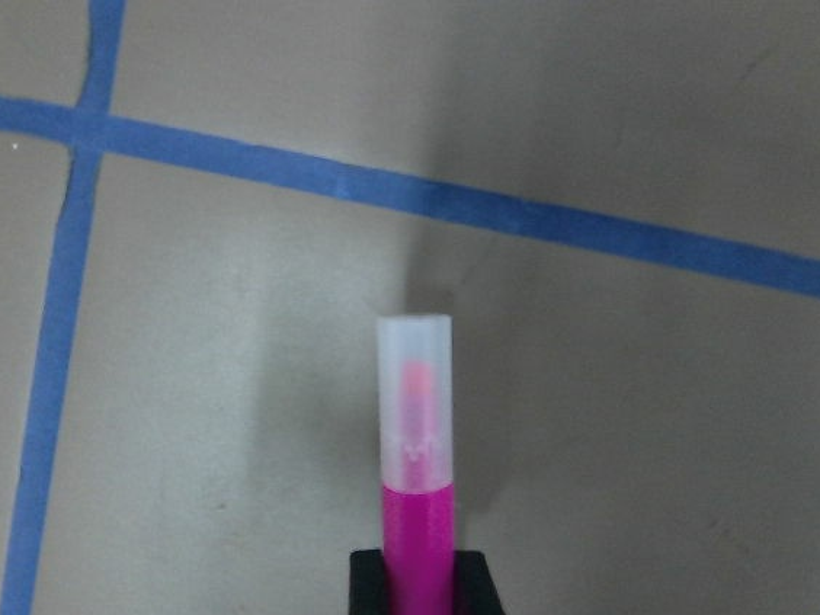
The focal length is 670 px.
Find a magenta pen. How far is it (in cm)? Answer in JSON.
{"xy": [413, 340], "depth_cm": 14.3}
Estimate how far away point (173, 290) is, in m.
0.190
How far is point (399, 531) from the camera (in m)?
0.147
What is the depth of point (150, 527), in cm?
20.1
